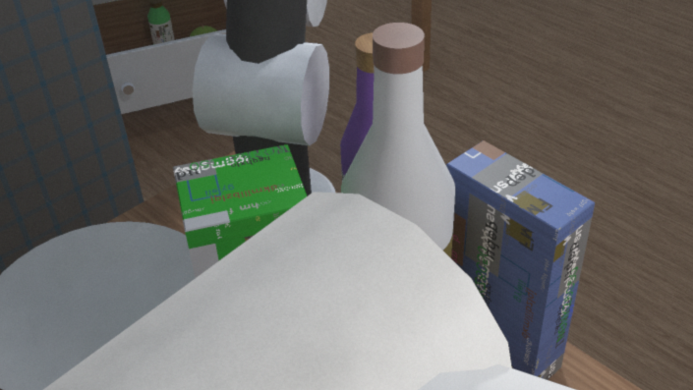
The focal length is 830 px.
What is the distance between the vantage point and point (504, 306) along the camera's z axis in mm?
609

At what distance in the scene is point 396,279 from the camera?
229 millimetres

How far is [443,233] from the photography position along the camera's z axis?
0.54m

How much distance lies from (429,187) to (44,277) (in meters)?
0.40

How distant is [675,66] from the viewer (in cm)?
227.8

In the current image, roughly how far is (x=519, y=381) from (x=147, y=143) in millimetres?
1950

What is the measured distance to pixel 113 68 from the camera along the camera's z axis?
6.001 ft

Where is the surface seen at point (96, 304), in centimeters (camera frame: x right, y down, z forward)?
(-21.7, 9.5, 72.7)

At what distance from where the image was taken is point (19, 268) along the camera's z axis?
0.74 metres

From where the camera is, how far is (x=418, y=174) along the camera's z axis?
51.3 centimetres

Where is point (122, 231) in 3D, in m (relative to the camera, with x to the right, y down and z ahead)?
(-0.209, 0.034, 0.777)

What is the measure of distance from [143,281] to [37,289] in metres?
0.09

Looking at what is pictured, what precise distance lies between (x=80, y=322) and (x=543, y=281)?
0.40 meters

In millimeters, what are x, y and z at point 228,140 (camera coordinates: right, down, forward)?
(-297, -137, 2091)

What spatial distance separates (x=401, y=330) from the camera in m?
0.22

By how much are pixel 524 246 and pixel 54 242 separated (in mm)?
441

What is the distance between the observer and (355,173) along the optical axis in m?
0.53
